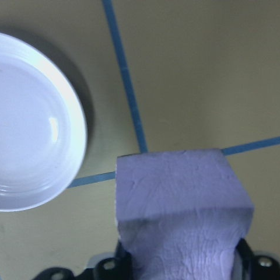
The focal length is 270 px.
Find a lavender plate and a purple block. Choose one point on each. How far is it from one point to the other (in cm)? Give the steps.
Lavender plate: pixel (19, 119), depth ~ 31.3 cm
Purple block: pixel (181, 213), depth ~ 12.6 cm
Offset in the image plane ~ 18.2 cm
Depth offset = 31.3 - 12.6 = 18.7 cm
Distance = sqrt(offset in the image plane**2 + depth offset**2) = sqrt(18.2**2 + 18.7**2) = 26.1 cm
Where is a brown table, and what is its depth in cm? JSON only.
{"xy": [230, 70], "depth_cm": 30.8}
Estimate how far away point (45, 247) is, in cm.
36.3
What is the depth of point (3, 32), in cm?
28.7
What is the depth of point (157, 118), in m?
0.320
